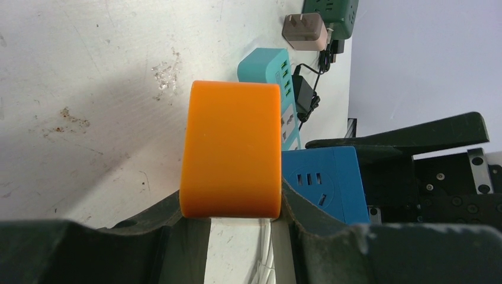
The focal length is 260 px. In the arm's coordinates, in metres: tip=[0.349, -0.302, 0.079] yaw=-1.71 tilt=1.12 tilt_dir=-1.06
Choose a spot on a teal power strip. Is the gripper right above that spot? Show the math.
Teal power strip: pixel (264, 67)
Where the gripper would land: (162, 153)
Gap right in the image ~ 0.094 m
Gap up in the image ~ 0.059 m
Image right, in the arm's axes = (cos(yaw), sin(yaw)) = (cos(-1.71), sin(-1.71)) = (-0.139, -0.990)
Image up, in the arm's axes = (-sin(yaw), cos(yaw)) = (0.990, -0.139)
Move = gap right * image right + gap up * image up = 0.094 * (-0.139, -0.990) + 0.059 * (0.990, -0.139) = (0.045, -0.101) m
Target = tip + move = (0.349, -0.302) + (0.045, -0.101) = (0.394, -0.403) m
Distance to move = sqrt(0.045**2 + (-0.101)**2) = 0.111 m
Lined up (within 0.02 m)? 0.111 >= 0.02, so no
